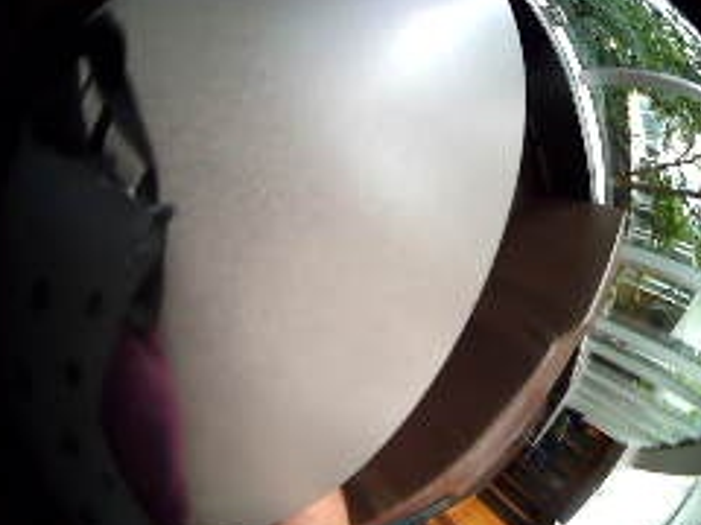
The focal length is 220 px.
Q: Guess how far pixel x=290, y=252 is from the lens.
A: about 7.7 cm
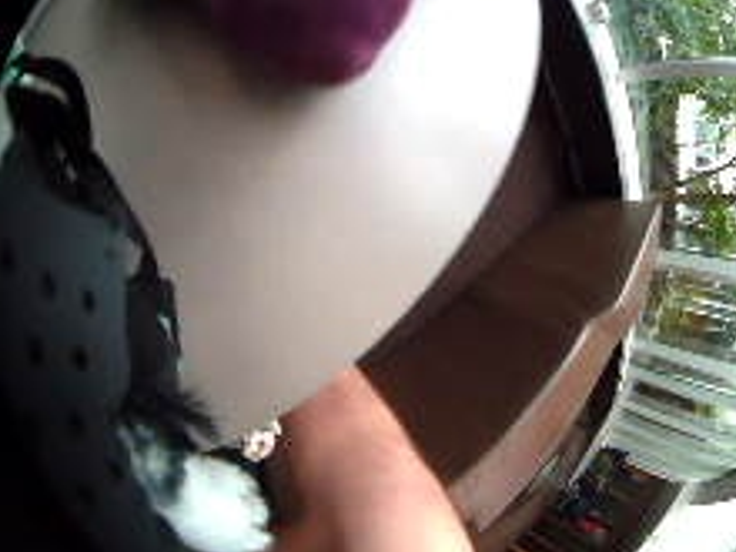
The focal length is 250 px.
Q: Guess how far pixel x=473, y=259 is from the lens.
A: about 84.6 cm
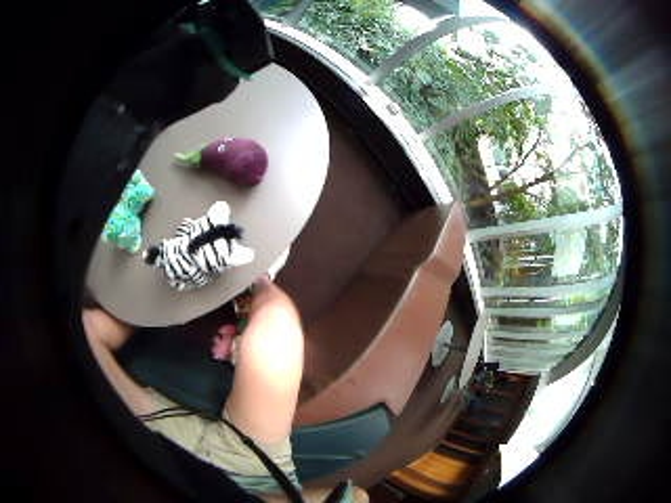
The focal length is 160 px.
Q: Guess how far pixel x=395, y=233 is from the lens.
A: about 115.6 cm
